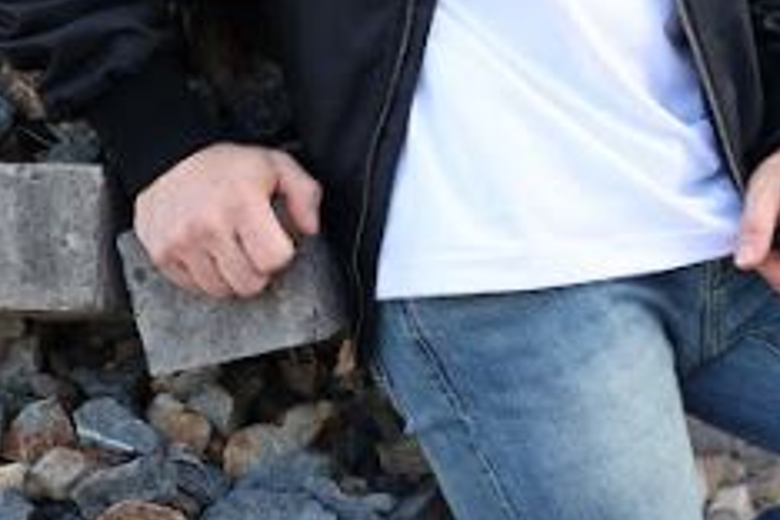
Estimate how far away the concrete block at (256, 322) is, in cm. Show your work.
Opposite edges: (129, 304), (342, 304)
Real size ≈ 18.4 cm
Apparent size = 342 − 129 = 213 px
Focal length ≈ 2090 px
Distance from the camera = focal length × real size / apparent size = 2090 × 18.4 / 213 = 180.5 cm
